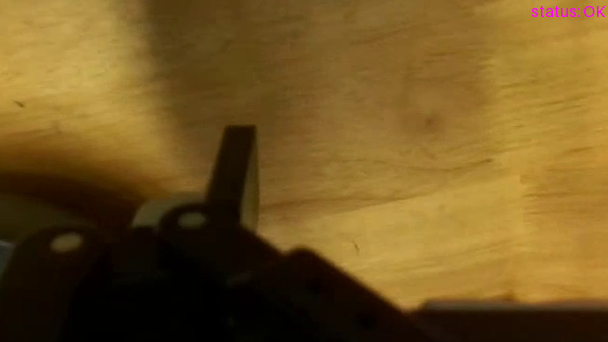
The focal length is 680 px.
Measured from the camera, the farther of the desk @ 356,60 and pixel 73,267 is the desk @ 356,60.
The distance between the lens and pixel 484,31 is 24.6 cm.
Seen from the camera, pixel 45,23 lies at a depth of 23.5 cm.
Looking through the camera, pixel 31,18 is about 23.3 cm away.
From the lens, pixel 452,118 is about 26.1 cm away.
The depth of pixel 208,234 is 11.2 cm.
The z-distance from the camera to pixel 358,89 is 25.3 cm.
